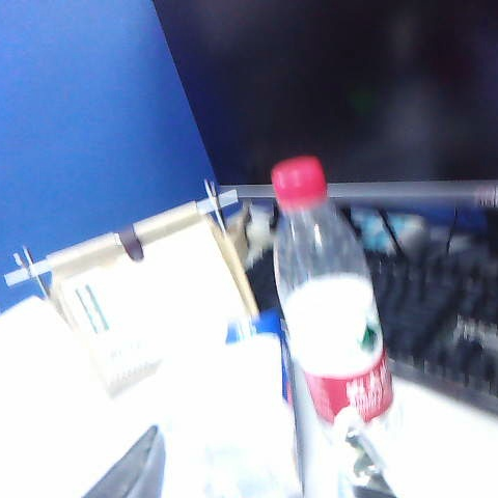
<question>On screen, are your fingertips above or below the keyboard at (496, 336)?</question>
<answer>below</answer>
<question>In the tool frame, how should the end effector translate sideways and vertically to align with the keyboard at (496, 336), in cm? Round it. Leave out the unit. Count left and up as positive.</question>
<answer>(-17, -18)</answer>
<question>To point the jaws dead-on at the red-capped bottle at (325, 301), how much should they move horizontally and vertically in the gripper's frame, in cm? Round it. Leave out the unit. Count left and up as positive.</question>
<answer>(-2, -10)</answer>
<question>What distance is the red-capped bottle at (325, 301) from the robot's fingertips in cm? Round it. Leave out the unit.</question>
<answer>20</answer>
